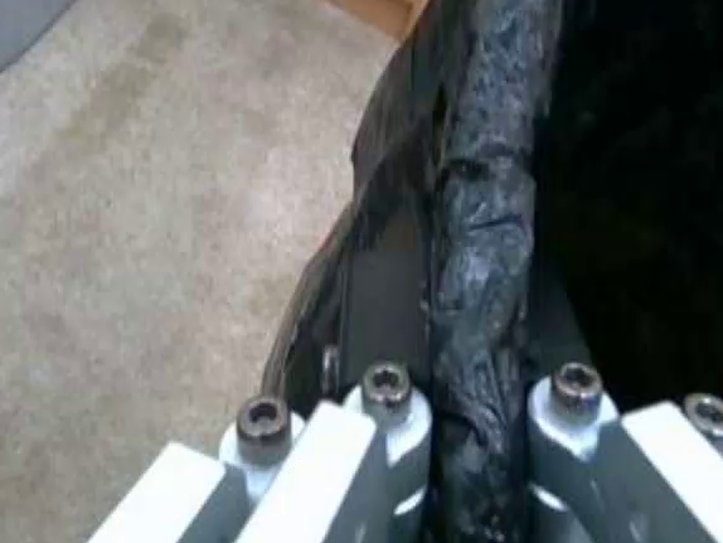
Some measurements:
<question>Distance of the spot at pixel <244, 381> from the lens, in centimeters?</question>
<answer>52.8</answer>
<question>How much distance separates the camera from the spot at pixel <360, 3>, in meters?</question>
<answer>0.929</answer>
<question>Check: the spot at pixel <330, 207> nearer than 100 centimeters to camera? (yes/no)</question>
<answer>yes</answer>
